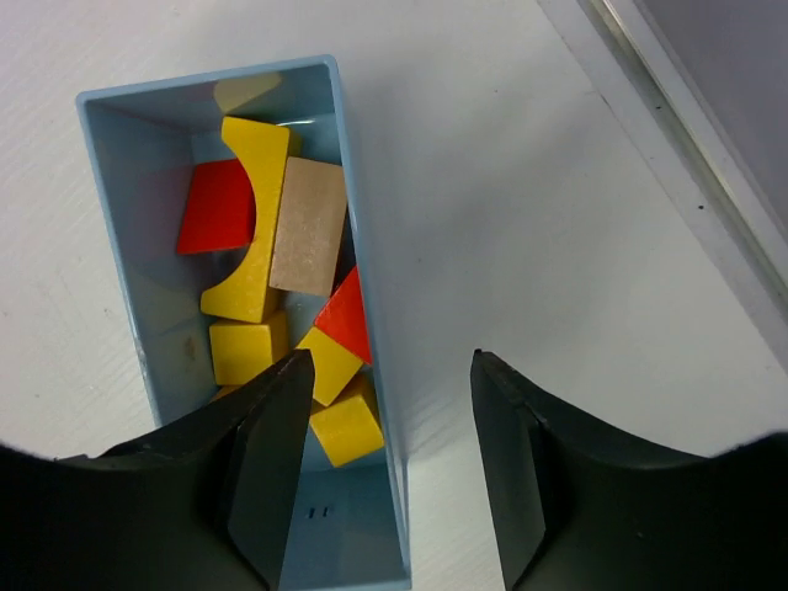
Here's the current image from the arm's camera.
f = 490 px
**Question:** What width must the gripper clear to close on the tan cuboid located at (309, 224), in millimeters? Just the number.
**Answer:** 25

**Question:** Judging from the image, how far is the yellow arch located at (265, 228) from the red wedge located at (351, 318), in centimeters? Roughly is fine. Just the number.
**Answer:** 5

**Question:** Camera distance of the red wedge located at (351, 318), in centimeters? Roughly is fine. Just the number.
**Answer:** 19

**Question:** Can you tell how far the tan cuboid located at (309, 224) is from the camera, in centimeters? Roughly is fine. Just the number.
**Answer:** 18

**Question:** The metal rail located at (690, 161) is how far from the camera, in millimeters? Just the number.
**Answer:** 211

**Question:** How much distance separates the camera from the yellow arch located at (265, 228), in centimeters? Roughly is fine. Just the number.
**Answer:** 18

